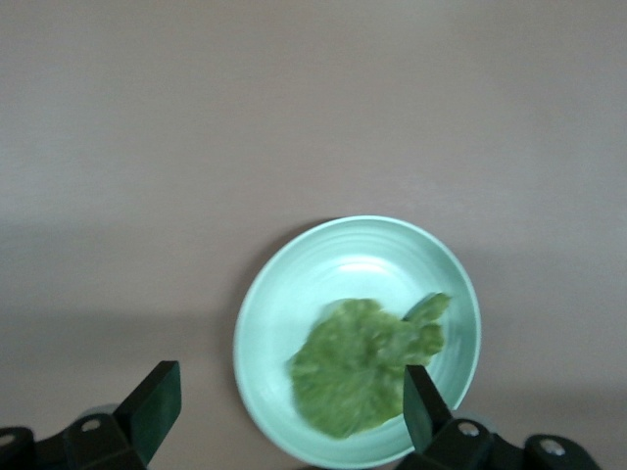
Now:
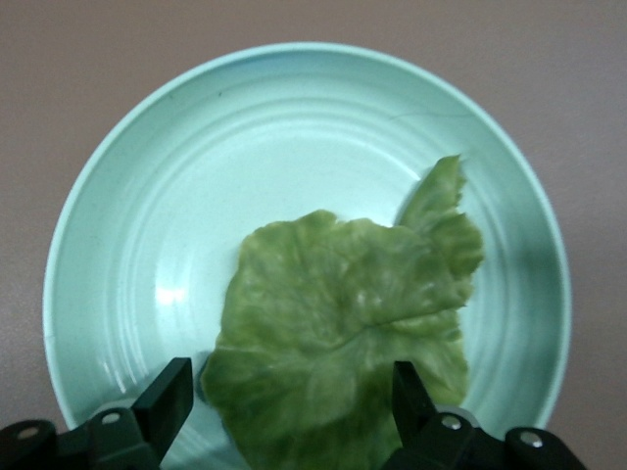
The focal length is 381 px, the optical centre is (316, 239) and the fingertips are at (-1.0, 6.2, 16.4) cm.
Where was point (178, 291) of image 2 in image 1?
[294, 318]
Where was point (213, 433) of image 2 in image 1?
[285, 390]
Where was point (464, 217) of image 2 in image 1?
[440, 328]
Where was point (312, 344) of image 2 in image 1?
[349, 365]
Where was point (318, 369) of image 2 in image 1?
[348, 378]
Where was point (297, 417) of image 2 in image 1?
[330, 396]
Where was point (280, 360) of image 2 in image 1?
[330, 368]
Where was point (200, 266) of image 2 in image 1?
[308, 309]
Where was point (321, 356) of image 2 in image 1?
[351, 372]
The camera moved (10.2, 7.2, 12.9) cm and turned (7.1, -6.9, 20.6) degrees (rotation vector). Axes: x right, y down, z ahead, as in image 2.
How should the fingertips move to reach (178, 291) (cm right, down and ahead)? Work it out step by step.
Match in image 1: (294, 318)
Lens distortion: small
With the camera's turn undone = (294, 318) rotated by (-7.1, 6.9, -20.6) degrees = (378, 363)
Parallax in x = 378 - 178 = 200 px
Pixels from centre = 378 - 316 = 62 px
Depth = (focal length × move right - pixels from centre × move ahead) / parallax = (381 × 10.2 - 62 × 12.9) / 200 = (3886.2 - 799.8) / 200 = 3086.4 / 200 = 15.4 cm
Right of the camera = (x - centre x) × depth / focal length = (178 - 316) × 15.4 / 381 = -5.6 cm
Down from the camera = (y - centre y) × depth / focal length = (291 - 239) × 15.4 / 381 = 2.1 cm
Offset = (right, down, depth) - fingertips = (-5.6, 2.1, 15.4) - (-1.0, 6.2, 16.4) = (-4.6, -4.1, -1.0) cm
If I closed now, would that point be between the fingertips? no
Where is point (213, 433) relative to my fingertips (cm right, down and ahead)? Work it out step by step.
Match in image 1: (285, 390)
Lens distortion: small
With the camera's turn undone = (285, 390) rotated by (-7.1, 6.9, -20.6) degrees = (397, 441)
Parallax in x = 397 - 213 = 184 px
Pixels from centre = 397 - 316 = 81 px
Depth = (focal length × move right - pixels from centre × move ahead) / parallax = (381 × 10.2 - 81 × 12.9) / 184 = (3886.2 - 1044.9) / 184 = 2841.3 / 184 = 15.4 cm
Right of the camera ≈ -4.3 cm
Down from the camera ≈ 7.9 cm
Offset = (right, down, depth) - fingertips = (-4.3, 7.9, 15.4) - (-1.0, 6.2, 16.4) = (-3.3, 1.7, -1.0) cm
If I closed now, would that point be between the fingertips? maybe
